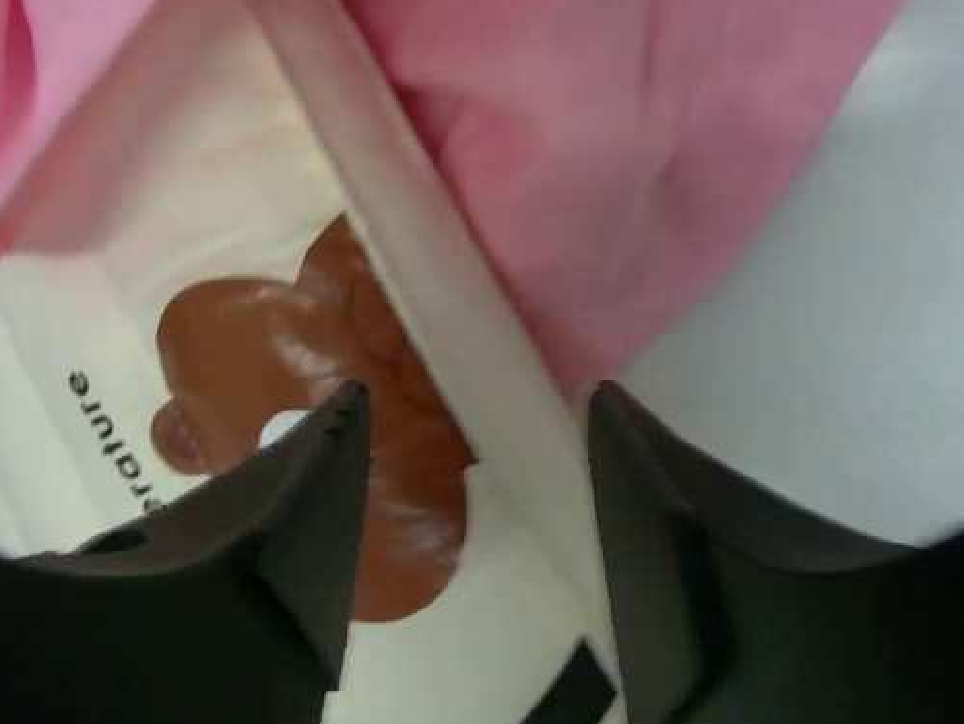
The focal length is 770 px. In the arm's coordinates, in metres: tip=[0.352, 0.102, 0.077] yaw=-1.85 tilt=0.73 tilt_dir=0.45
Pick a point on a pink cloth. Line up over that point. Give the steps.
Pink cloth: pixel (623, 8)
Spot straight below the gripper: (611, 291)
Gap right in the picture ≈ 0.001 m
Gap up in the picture ≈ 0.072 m
Picture right, in the arm's axes = (cos(yaw), sin(yaw)) = (cos(-1.85), sin(-1.85)) = (-0.276, -0.961)
Picture up, in the arm's axes = (-sin(yaw), cos(yaw)) = (0.961, -0.276)
Move = gap right · picture right + gap up · picture up = 0.001 · (-0.276, -0.961) + 0.072 · (0.961, -0.276) = (0.069, -0.021) m
New position = tip + move = (0.352, 0.102) + (0.069, -0.021) = (0.421, 0.081) m
Length of the move = √(0.069² + (-0.021)²) = 0.072 m
Lined up before moving (within 0.02 m)? 0.072 ≥ 0.02, so no
